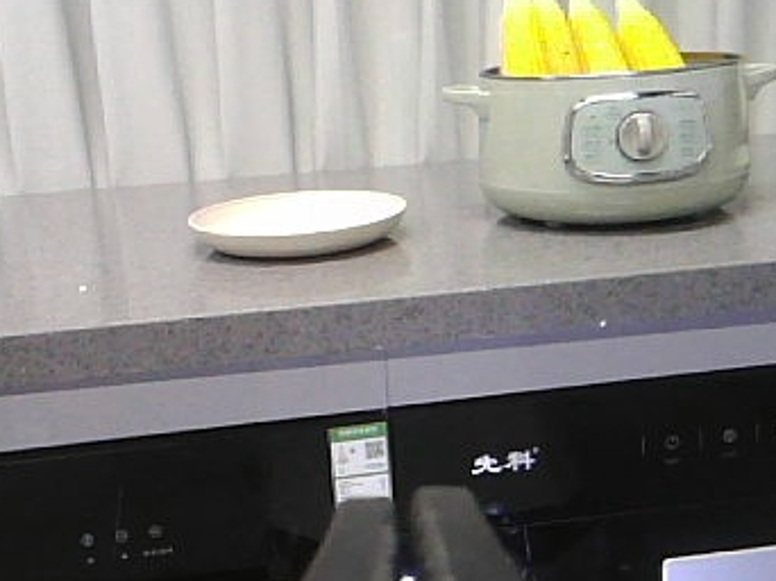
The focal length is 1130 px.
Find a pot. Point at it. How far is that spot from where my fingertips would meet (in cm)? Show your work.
Where the fingertips would meet: pixel (400, 570), depth ≈ 12.0 cm
Pot: pixel (597, 146), depth ≈ 92.3 cm
Ahead = object depth - fingertip depth = 92.3 - 12.0 = 80.3 cm
Right of the fingertips ≈ 16.2 cm
Down from the fingertips ≈ -14.5 cm
Straight-line distance = √(ahead² + right² + down²) = √(80.3² + 16.2² + (-14.5)²) = 83.2 cm
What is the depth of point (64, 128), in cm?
137.1
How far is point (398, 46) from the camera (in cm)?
140.2
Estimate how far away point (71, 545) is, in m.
0.835
